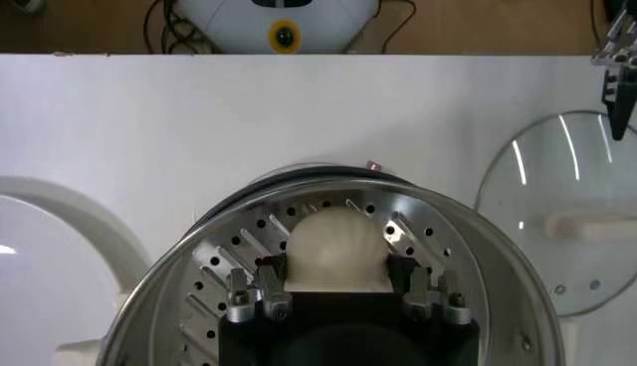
Prompt: Is the spot at (389, 73) located more distant from the camera compared to the spot at (547, 319)? Return a boolean.
Response: True

Prompt: Tell me the distance from the viewpoint to the spot at (599, 222).
Response: 370 millimetres

Prompt: Depth reading at the spot at (35, 63)?
Response: 344 millimetres

Prompt: which is nearer, the spot at (228, 142) or the spot at (530, 277)
Response: The spot at (530, 277)

Prompt: What's the z-distance of the spot at (522, 16) from the camera?
Response: 1110 millimetres

Prompt: What's the 3D distance the spot at (522, 16) to the spot at (389, 73)?
Response: 1037 millimetres

Prompt: Distance from the spot at (599, 222) to the spot at (530, 277)?
Response: 252 millimetres

